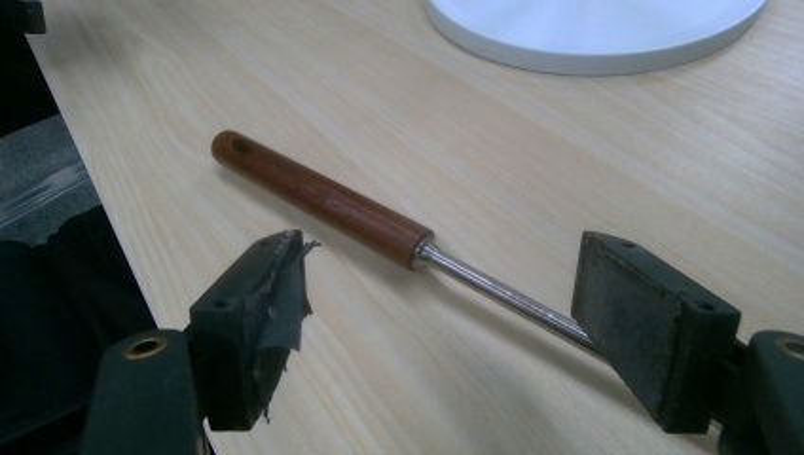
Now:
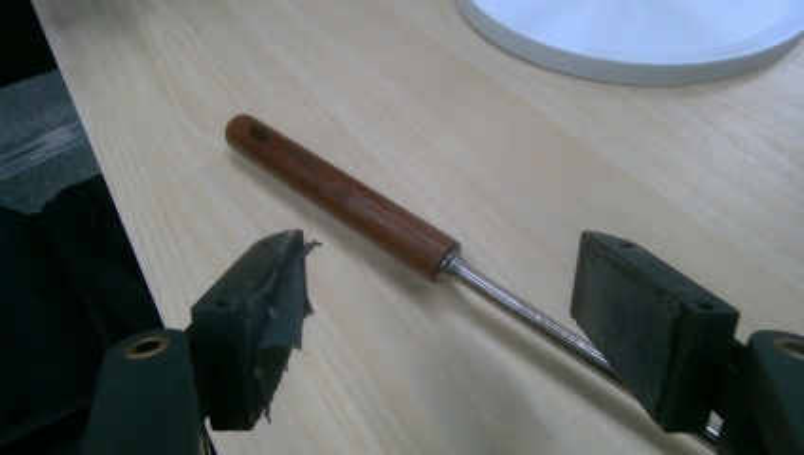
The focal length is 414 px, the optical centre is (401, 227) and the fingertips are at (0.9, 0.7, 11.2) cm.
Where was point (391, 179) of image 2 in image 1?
[369, 179]
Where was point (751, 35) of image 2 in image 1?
[704, 20]
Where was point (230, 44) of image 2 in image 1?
[216, 69]
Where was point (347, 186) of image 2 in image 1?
[326, 187]
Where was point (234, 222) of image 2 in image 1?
[223, 231]
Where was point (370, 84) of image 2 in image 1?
[347, 94]
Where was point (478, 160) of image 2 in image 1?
[451, 156]
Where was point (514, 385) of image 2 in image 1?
[499, 367]
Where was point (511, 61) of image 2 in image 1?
[479, 63]
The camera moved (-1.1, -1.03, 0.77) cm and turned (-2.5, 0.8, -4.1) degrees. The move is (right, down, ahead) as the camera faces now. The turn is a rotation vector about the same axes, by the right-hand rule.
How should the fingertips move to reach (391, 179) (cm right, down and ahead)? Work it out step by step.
Same point in image 1: (369, 179)
Lens distortion: small
With the camera's turn undone = (369, 179) rotated by (2.5, -0.8, 4.1) degrees = (367, 158)
Parallax in x = 367 − 391 = -24 px
Pixels from centre = 367 − 401 = -34 px
Depth = (focal length × move right − pixels from centre × move ahead) ÷ parallax = (414 × (-1.1) − (-34) × 0.77) ÷ (-24) = (-455.4 − (-26.18)) ÷ (-24) = -429.22 ÷ (-24) = 17.9 cm
Right of the camera = (x − centre x) × depth ÷ focal length = (391 − 401) × 17.9 ÷ 414 = -0.4 cm
Down from the camera = (y − centre y) × depth ÷ focal length = (179 − 227) × 17.9 ÷ 414 = -2.1 cm
Offset = (right, down, depth) − fingertips = (-0.4, -2.1, 17.9) − (0.9, 0.7, 11.2) = (-1.3, -2.8, 6.7) cm
Between the fingers? no
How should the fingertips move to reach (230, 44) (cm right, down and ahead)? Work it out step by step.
Same point in image 1: (216, 69)
Lens distortion: small
With the camera's turn undone = (216, 69) rotated by (2.5, -0.8, 4.1) degrees = (218, 33)
Parallax in x = 218 − 230 = -12 px
Pixels from centre = 218 − 401 = -183 px
Depth = (focal length × move right − pixels from centre × move ahead) ÷ parallax = (414 × (-1.1) − (-183) × 0.77) ÷ (-12) = (-455.4 − (-140.91)) ÷ (-12) = -314.49 ÷ (-12) = 26.2 cm
Right of the camera = (x − centre x) × depth ÷ focal length = (230 − 401) × 26.2 ÷ 414 = -10.8 cm
Down from the camera = (y − centre y) × depth ÷ focal length = (44 − 227) × 26.2 ÷ 414 = -11.6 cm
Offset = (right, down, depth) − fingertips = (-10.8, -11.6, 26.2) − (0.9, 0.7, 11.2) = (-11.7, -12.3, 15.0) cm
Between the fingers? no
